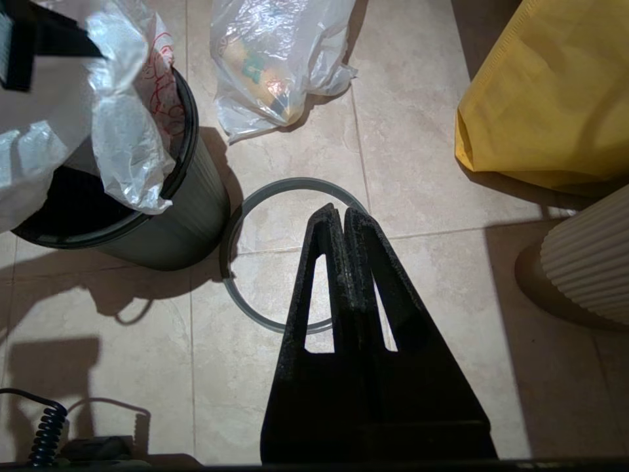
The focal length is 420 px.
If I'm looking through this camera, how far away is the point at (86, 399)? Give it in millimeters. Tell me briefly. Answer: 637 millimeters from the camera.
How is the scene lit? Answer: The light is uneven, with a bright patch on the middle of the floor and dark shadows toward the sides.
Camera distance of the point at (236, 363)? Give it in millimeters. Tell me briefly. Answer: Around 639 millimeters.
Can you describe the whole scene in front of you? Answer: I'm looking down at a beige tiled floor, with my black gripper reaching in from the bottom and a thin grey ring lying beneath it. A dark bin with white plastic in it stands on the left, and a clear plastic bag with something inside lies at the top. On the right are a yellow bag and a pale ribbed object.
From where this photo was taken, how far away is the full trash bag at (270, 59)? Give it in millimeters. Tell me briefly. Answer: 698 millimeters, roughly.
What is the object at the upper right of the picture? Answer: A yellow bag
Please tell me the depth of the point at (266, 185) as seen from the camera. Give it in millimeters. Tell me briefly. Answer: The depth is 712 millimeters.
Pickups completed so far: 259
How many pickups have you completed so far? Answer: 259 pickups
